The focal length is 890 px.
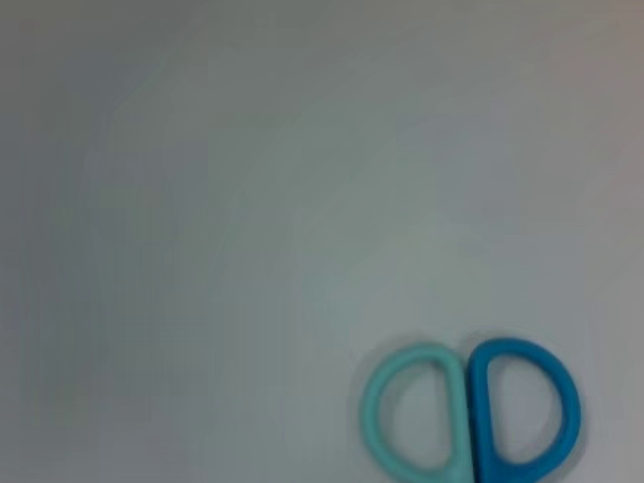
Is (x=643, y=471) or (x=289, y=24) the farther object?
(x=289, y=24)

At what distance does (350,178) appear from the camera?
23.1cm

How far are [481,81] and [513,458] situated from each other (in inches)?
3.82

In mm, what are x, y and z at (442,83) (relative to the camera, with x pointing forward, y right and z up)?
(237, 32, 41)

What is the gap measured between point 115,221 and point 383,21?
88 millimetres

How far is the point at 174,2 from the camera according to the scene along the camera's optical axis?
243 mm

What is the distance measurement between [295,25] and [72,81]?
0.061 m

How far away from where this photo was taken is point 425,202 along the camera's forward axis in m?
0.230

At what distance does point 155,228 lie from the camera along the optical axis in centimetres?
22.9

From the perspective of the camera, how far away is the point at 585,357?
0.724 feet

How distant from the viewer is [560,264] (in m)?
0.226

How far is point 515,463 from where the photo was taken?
0.212m

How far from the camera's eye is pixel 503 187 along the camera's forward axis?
23.0 centimetres

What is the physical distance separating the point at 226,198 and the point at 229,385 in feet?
0.158

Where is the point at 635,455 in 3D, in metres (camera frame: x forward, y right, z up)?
(0.215, 0.076, -0.052)

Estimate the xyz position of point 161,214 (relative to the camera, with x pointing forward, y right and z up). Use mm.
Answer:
(230, -41, 7)

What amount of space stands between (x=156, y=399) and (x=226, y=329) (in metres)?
0.024

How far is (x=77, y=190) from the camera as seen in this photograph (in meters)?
0.231

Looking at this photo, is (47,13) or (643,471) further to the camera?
(47,13)

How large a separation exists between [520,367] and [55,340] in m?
0.116
